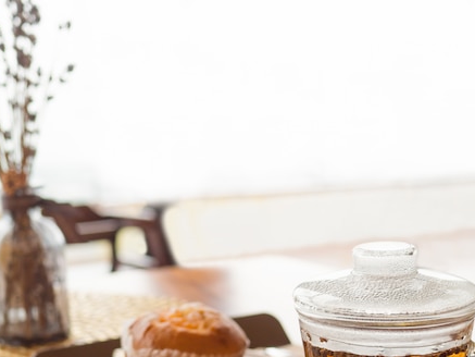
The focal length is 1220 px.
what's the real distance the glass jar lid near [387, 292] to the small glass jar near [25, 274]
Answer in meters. 0.500
